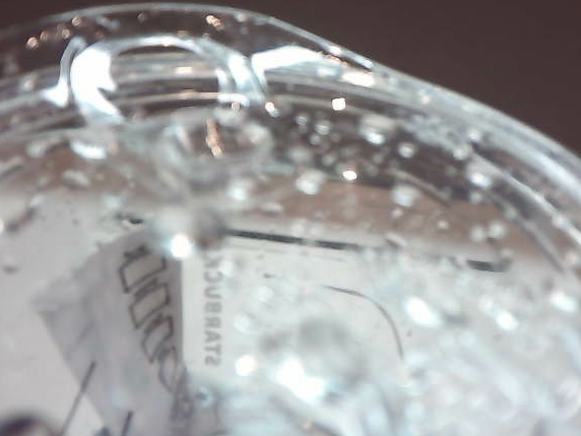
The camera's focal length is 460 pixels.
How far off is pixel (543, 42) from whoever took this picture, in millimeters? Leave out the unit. 435
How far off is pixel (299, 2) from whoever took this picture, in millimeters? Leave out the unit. 428
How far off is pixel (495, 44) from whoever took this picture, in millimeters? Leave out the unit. 439
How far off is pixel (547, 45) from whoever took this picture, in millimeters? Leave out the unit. 436
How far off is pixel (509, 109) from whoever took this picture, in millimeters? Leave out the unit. 477
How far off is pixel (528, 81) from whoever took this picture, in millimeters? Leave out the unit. 458
